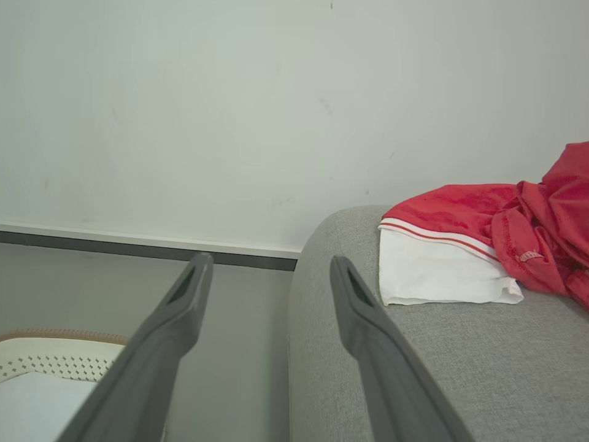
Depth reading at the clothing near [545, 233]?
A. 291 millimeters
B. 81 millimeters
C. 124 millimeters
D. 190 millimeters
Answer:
A.
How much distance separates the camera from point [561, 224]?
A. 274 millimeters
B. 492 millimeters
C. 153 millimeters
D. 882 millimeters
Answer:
A.
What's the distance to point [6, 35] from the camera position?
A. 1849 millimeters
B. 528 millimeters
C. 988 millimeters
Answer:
B.
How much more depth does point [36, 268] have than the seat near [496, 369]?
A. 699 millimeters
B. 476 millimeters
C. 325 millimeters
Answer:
B.
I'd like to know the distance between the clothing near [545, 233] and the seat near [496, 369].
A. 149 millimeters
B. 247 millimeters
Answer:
A.
